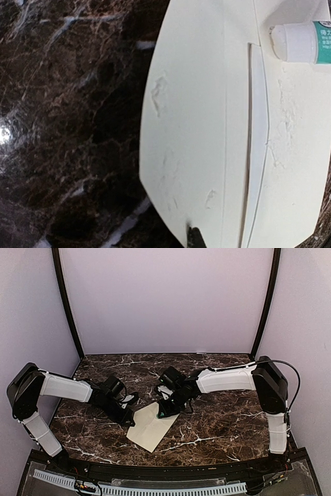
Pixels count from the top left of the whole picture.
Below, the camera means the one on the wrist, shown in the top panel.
Does the paler narrow strip near [259, 151] lie left or right of the jaws? Tell me briefly.
Going by the photo, right.
how far in front of the tool tip is the paler narrow strip near [259, 151], along the approach
Tell me briefly.
3.2 cm in the pointing direction.
To point my fingers straight at the paler narrow strip near [259, 151], up or down in my image? Answer in a sentence.
The answer is up.
